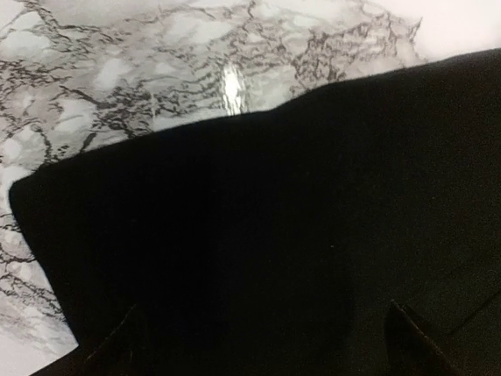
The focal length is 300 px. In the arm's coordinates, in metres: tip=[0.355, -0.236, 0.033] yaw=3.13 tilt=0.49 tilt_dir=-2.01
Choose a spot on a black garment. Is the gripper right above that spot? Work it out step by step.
Black garment: at (246, 245)
Going straight down, the gripper lands at: (254, 302)
Gap right in the picture: about -0.002 m
Gap up in the picture: about 0.025 m
Picture right, in the arm's axes = (cos(yaw), sin(yaw)) = (cos(3.13), sin(3.13)) = (-1.000, 0.012)
Picture up, in the arm's axes = (-sin(yaw), cos(yaw)) = (-0.012, -1.000)
Move = gap right * picture right + gap up * picture up = -0.002 * (-1.000, 0.012) + 0.025 * (-0.012, -1.000) = (0.002, -0.025) m
Target = tip + move = (0.355, -0.236) + (0.002, -0.025) = (0.357, -0.261) m
Distance to move = sqrt(0.002^2 + (-0.025)^2) = 0.025 m
Lined up (within 0.02 m)? 0.025 >= 0.02, so no
